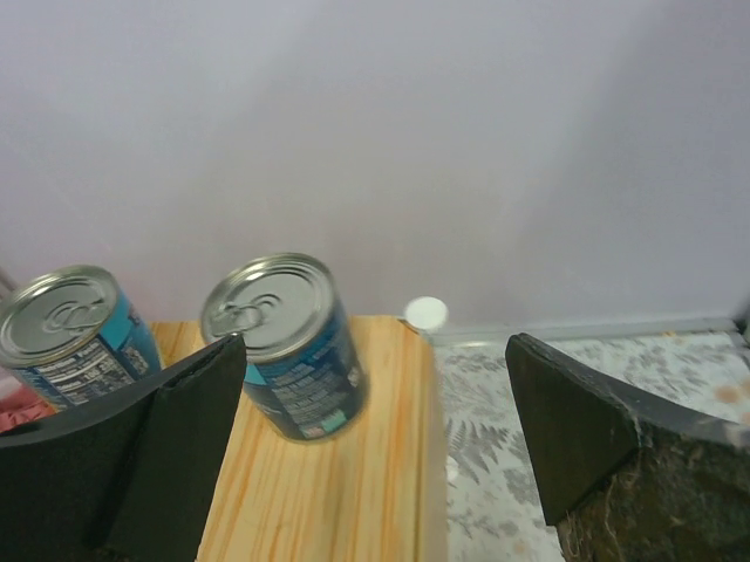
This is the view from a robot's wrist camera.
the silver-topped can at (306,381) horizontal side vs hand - Left.
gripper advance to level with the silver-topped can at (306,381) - 2.0 in.
